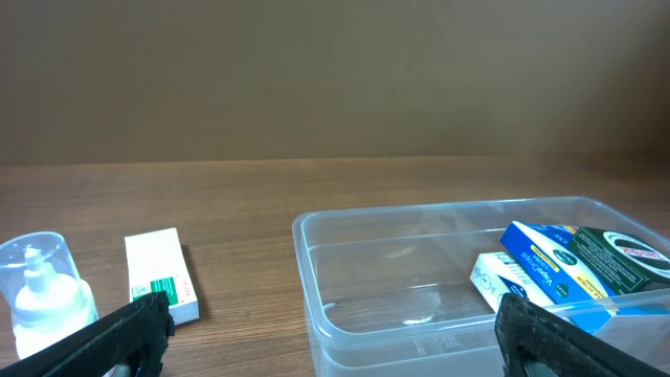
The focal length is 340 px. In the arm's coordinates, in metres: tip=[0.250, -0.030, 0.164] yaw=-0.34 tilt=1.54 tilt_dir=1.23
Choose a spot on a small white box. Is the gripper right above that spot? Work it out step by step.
Small white box: at (157, 265)
Going straight down, the gripper lands: below the image
Offset right in the image ≈ -0.158 m
Offset up in the image ≈ 0.180 m
Image right, in the arm's axes = (cos(yaw), sin(yaw)) = (cos(-0.34), sin(-0.34)) = (0.943, -0.333)
Image up, in the arm's axes = (-sin(yaw), cos(yaw)) = (0.333, 0.943)
Move = offset right · image right + offset up · image up = -0.158 · (0.943, -0.333) + 0.180 · (0.333, 0.943) = (-0.089, 0.222) m
Target = tip + move = (0.250, -0.030) + (-0.089, 0.222) = (0.161, 0.192) m
Distance to move = √((-0.089)² + 0.222²) = 0.239 m
Lined up (within 0.02 m)? 0.239 ≥ 0.02, so no
